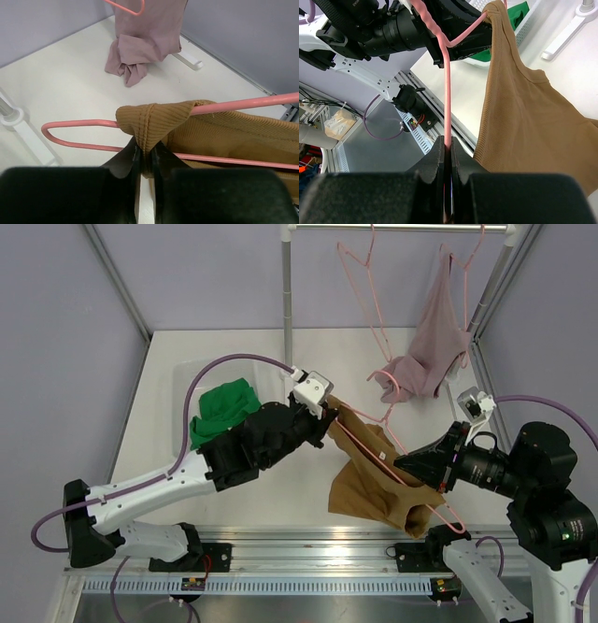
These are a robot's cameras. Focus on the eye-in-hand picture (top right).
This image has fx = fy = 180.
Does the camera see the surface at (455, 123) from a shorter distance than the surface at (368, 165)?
yep
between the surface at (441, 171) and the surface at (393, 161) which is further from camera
the surface at (393, 161)
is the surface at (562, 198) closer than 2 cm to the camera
nope
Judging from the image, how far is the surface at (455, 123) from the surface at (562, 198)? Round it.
59 cm
